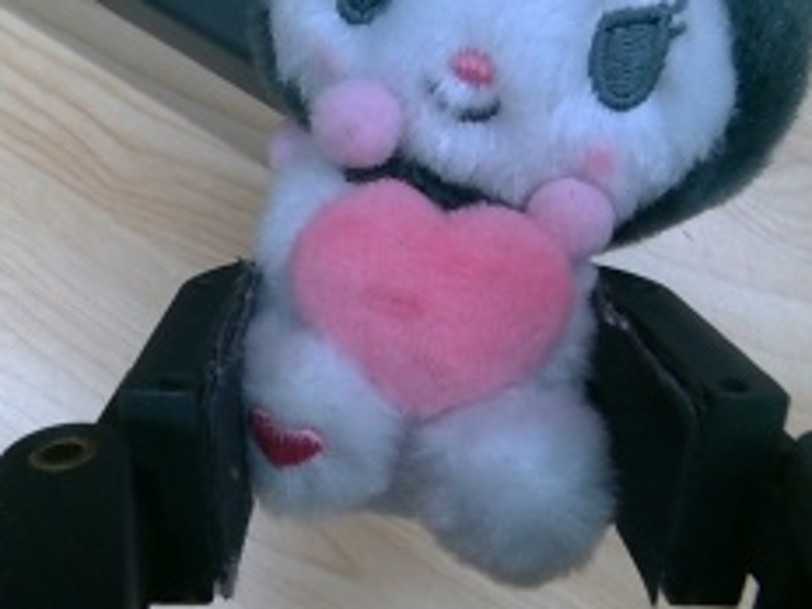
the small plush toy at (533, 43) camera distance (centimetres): 7.2
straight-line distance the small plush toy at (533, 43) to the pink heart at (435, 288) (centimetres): 2.5
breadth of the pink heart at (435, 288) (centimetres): 2.5
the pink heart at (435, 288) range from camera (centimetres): 7.2
